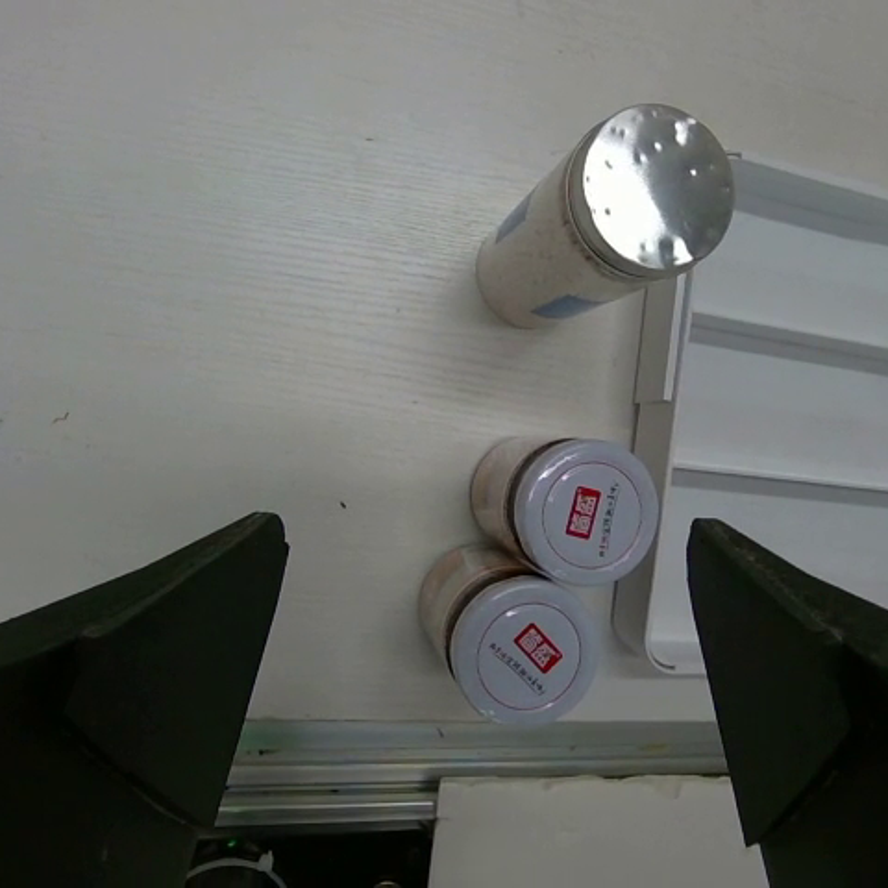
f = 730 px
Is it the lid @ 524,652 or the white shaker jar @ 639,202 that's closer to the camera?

white shaker jar

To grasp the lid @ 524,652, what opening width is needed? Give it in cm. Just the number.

6.2

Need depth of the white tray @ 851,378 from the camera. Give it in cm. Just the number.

43.9

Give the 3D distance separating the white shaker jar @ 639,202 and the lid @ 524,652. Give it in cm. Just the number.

17.6

